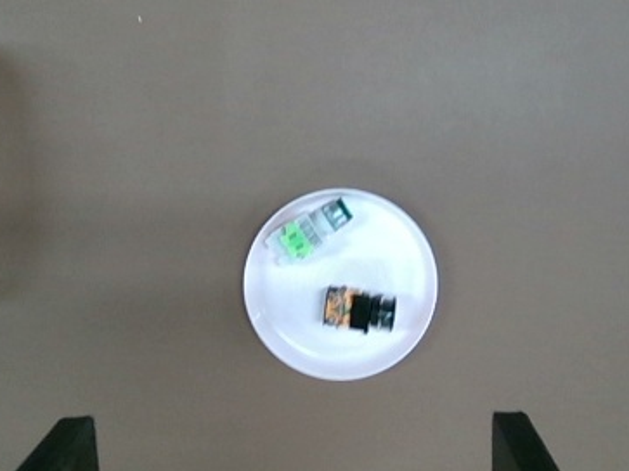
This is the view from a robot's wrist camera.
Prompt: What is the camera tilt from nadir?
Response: 10 deg

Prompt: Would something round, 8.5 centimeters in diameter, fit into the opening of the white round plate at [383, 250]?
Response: yep

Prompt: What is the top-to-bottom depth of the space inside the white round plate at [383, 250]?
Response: 1.4 centimeters

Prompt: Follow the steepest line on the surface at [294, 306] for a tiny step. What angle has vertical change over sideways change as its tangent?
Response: 2 deg

